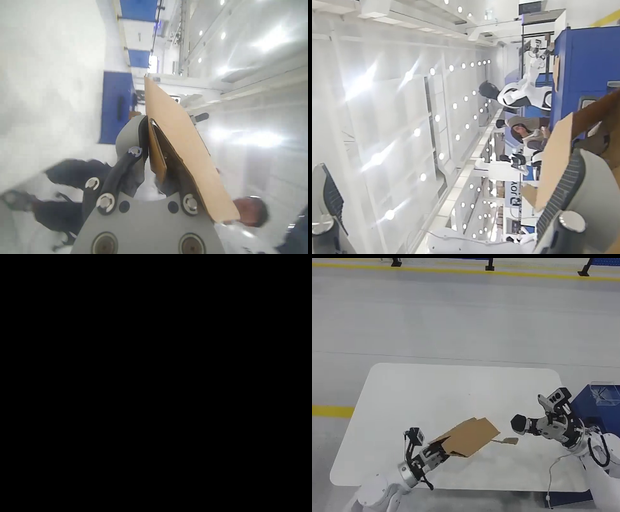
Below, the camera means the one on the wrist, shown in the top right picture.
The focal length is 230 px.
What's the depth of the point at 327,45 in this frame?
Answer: 4.244 meters, roughly.
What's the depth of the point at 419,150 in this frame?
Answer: 5.985 meters, roughly.
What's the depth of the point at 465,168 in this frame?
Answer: 7.397 meters, roughly.
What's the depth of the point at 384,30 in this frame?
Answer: 5.491 meters, roughly.
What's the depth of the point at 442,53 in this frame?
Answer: 7.307 meters, roughly.
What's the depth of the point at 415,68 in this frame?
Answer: 6.209 meters, roughly.
